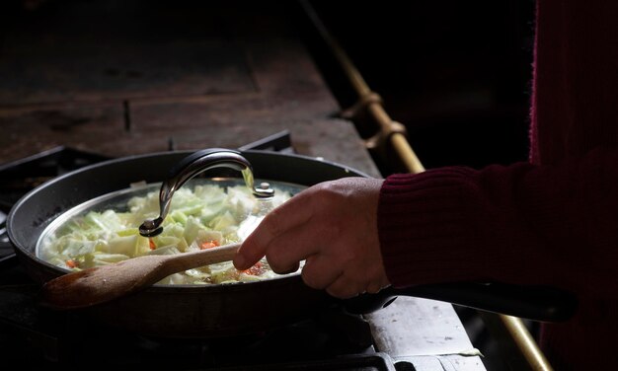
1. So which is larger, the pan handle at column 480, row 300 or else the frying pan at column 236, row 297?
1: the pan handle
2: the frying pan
2: the frying pan
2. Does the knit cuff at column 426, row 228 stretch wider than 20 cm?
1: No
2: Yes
1: No
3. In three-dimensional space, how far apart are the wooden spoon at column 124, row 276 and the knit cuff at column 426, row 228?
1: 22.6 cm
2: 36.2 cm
1: 22.6 cm
